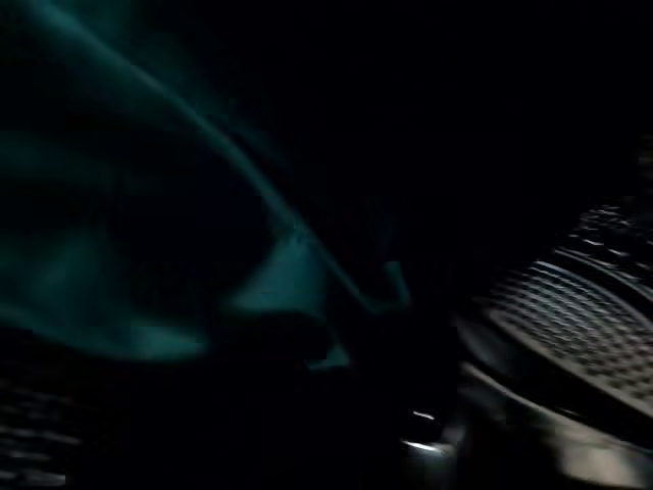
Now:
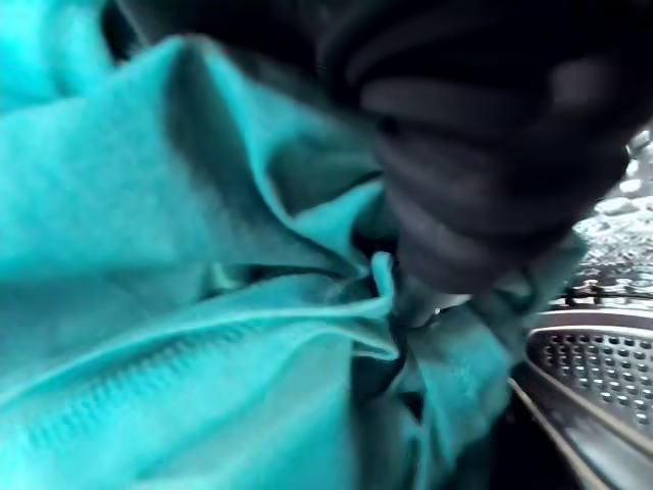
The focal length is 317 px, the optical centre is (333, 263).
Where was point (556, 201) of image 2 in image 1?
moved
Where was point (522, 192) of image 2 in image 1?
moved
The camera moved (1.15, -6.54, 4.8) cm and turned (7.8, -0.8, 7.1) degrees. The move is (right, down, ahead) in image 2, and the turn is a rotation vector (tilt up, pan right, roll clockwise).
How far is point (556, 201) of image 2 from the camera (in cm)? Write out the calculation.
In image 1: it moved, so can't triangulate
Estimated depth ~ 6.3 cm
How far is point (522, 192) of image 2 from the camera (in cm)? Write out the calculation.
In image 1: it moved, so can't triangulate
Estimated depth ~ 6.2 cm
